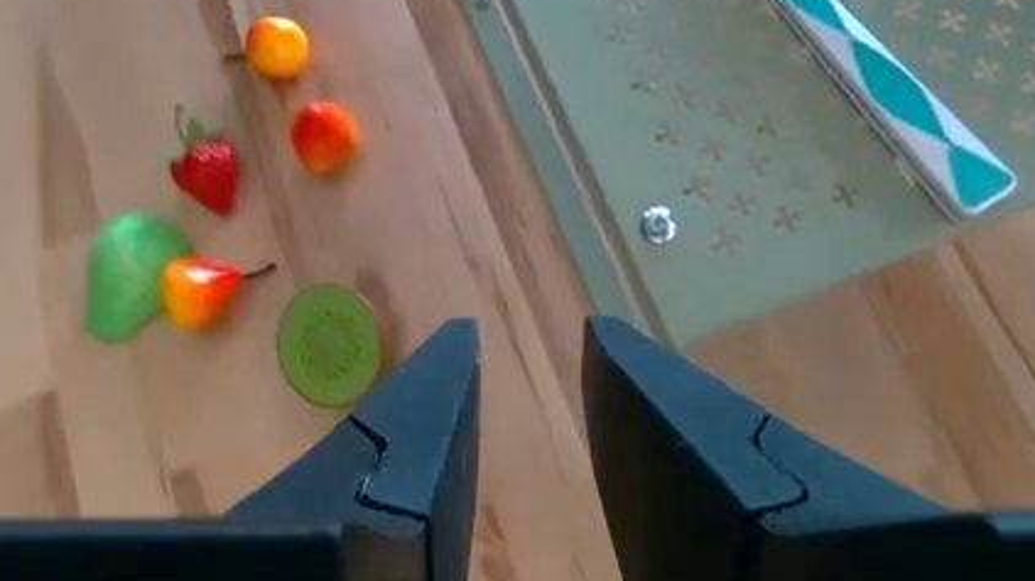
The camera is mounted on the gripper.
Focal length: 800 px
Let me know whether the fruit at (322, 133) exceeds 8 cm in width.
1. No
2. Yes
1. No
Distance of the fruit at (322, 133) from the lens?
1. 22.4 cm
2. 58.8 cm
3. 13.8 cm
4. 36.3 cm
4. 36.3 cm
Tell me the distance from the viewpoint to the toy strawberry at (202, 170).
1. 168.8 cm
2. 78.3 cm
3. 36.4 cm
3. 36.4 cm
